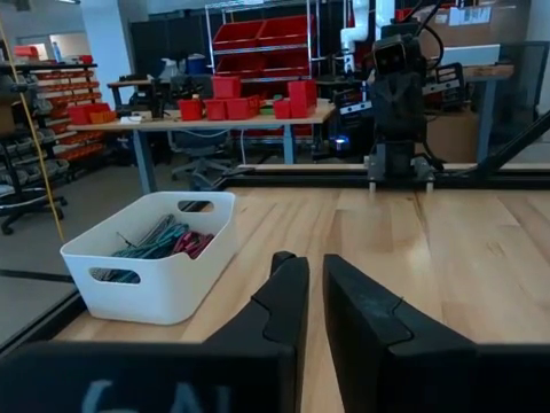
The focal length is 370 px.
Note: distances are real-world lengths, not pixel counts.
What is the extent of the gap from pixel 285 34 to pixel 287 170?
3.05 metres

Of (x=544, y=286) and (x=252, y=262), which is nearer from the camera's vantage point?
(x=544, y=286)

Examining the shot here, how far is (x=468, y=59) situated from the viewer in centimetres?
191.2

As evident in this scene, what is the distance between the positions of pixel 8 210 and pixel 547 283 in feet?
12.57

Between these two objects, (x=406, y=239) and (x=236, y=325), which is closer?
(x=236, y=325)

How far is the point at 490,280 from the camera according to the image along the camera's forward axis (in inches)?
16.55

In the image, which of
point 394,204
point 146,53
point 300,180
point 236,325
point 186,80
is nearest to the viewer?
point 236,325

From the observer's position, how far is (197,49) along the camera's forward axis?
431.5cm

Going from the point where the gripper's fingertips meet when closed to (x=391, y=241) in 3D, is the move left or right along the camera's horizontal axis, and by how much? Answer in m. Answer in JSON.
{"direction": "right", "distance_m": 0.155}

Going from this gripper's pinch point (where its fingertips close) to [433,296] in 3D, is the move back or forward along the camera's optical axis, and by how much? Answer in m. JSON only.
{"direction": "forward", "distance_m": 0.293}

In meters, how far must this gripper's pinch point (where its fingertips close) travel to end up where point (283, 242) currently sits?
0.45

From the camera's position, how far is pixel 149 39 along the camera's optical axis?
4680 millimetres

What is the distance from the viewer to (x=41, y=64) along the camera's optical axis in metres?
3.68

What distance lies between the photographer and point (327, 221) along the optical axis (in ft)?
2.02

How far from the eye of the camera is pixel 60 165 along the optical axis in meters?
4.02

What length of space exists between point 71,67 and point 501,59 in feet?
13.08

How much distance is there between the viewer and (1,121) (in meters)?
2.98

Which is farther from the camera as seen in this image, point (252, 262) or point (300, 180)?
point (300, 180)

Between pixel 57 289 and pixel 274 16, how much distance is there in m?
3.10

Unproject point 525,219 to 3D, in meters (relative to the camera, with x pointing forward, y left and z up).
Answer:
(0.564, -0.393, -0.021)

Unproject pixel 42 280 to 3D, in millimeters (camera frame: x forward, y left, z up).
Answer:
(2271, 1403, -448)

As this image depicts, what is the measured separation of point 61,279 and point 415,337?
258.6 centimetres

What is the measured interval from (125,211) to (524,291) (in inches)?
19.31

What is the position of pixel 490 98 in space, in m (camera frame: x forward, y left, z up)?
(2.020, -1.206, 0.604)

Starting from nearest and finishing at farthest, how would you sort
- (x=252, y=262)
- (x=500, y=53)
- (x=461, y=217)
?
(x=252, y=262)
(x=461, y=217)
(x=500, y=53)

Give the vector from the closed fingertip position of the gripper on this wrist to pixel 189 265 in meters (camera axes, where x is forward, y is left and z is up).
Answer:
(0.281, 0.102, -0.041)

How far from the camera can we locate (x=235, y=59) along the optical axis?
12.045ft
